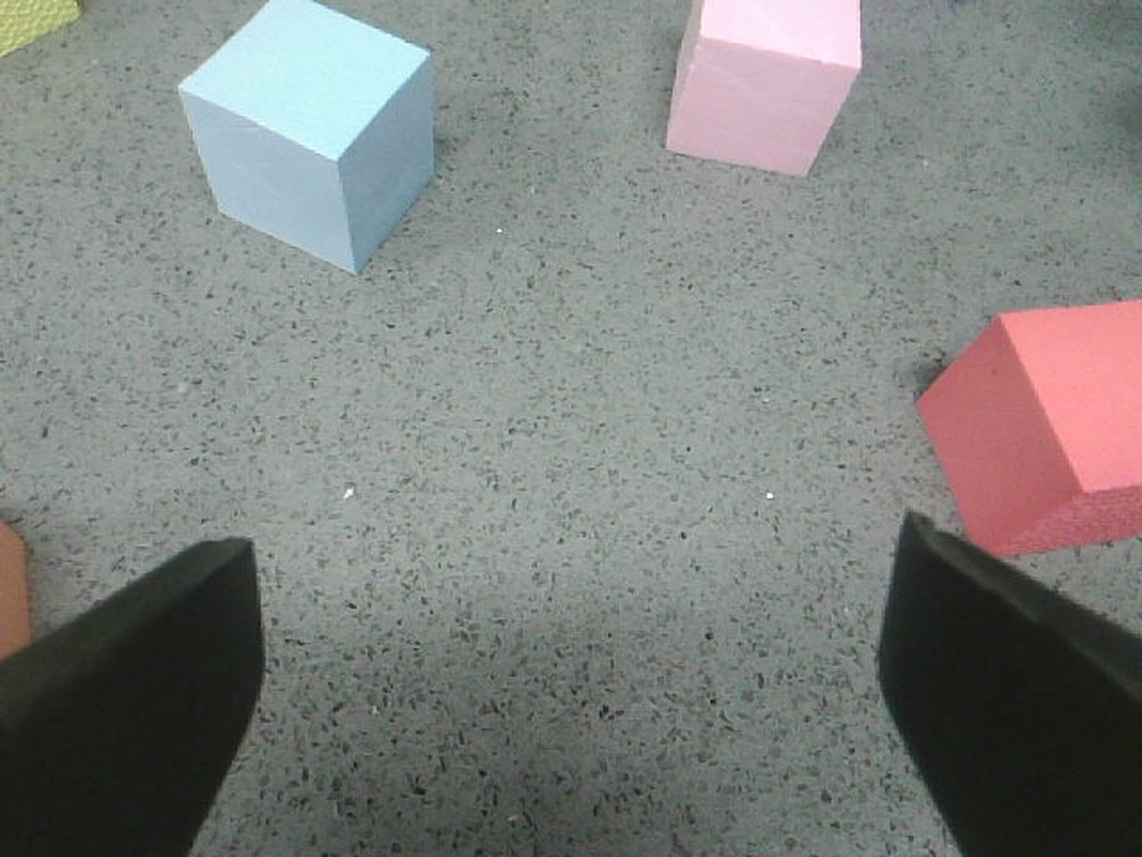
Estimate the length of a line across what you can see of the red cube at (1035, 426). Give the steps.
True size ≈ 7.9 cm
Endpoints: (1025, 312), (1047, 548)
Apparent size = √((1047 - 1025)² + (548 - 312)²) = 237 px
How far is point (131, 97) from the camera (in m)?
0.358
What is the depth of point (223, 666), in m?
0.088
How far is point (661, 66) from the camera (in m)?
0.404
